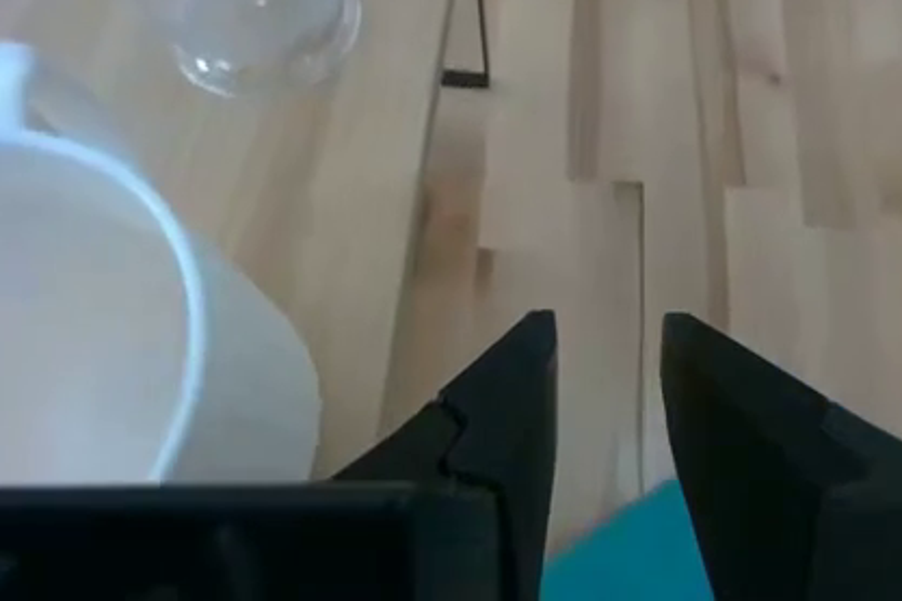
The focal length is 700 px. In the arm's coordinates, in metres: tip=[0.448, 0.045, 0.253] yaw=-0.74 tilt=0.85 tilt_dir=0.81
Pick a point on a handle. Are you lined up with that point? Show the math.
Handle: pixel (9, 85)
Going straight down, the gripper lands at: (562, 511)
Gap right in the image ≈ -0.117 m
Gap up in the image ≈ 0.054 m
Image right, in the arm's axes = (cos(yaw), sin(yaw)) = (cos(-0.74), sin(-0.74)) = (0.738, -0.674)
Image up, in the arm's axes = (-sin(yaw), cos(yaw)) = (0.674, 0.738)
Move = gap right × image right + gap up × image up = -0.117 × (0.738, -0.674) + 0.054 × (0.674, 0.738) = (-0.050, 0.119) m
New position = tip + move = (0.448, 0.045) + (-0.050, 0.119) = (0.398, 0.164) m
Length of the move = √((-0.050)² + 0.119²) = 0.129 m
Lined up (within 0.02 m)? 0.129 ≥ 0.02, so no
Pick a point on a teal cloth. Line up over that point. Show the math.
Teal cloth: pixel (634, 561)
Going straight down, the gripper lands at: (562, 511)
Gap right in the image ≈ 0.029 m
Gap up in the image ≈ -0.022 m
Image right, in the arm's axes = (cos(yaw), sin(yaw)) = (cos(-0.74), sin(-0.74)) = (0.738, -0.674)
Image up, in the arm's axes = (-sin(yaw), cos(yaw)) = (0.674, 0.738)
Move = gap right × image right + gap up × image up = 0.029 × (0.738, -0.674) + (-0.022) × (0.674, 0.738) = (0.007, -0.036) m
New position = tip + move = (0.448, 0.045) + (0.007, -0.036) = (0.455, 0.009) m
Length of the move = √(0.007² + (-0.036)²) = 0.037 m
Lined up to begin with (within 0.02 m)? 0.037 ≥ 0.02, so no
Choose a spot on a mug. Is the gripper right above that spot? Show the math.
Mug: pixel (44, 232)
Going straight down, the gripper lands at: (562, 511)
Gap right in the image ≈ -0.112 m
Gap up in the image ≈ 0.029 m
Image right, in the arm's axes = (cos(yaw), sin(yaw)) = (cos(-0.74), sin(-0.74)) = (0.738, -0.674)
Image up, in the arm's axes = (-sin(yaw), cos(yaw)) = (0.674, 0.738)
Move = gap right × image right + gap up × image up = -0.112 × (0.738, -0.674) + 0.029 × (0.674, 0.738) = (-0.063, 0.097) m
New position = tip + move = (0.448, 0.045) + (-0.063, 0.097) = (0.385, 0.142) m
Length of the move = √((-0.063)² + 0.097²) = 0.116 m
Lined up (within 0.02 m)? 0.116 ≥ 0.02, so no
